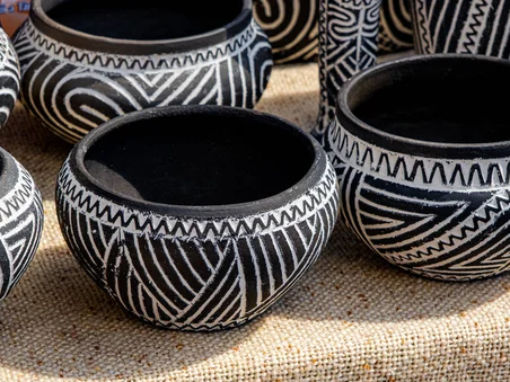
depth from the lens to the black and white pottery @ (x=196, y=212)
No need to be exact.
83 centimetres
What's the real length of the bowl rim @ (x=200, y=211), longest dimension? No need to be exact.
14 centimetres
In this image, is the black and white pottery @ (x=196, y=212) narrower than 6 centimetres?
no
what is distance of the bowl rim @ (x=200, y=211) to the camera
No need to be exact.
83 centimetres
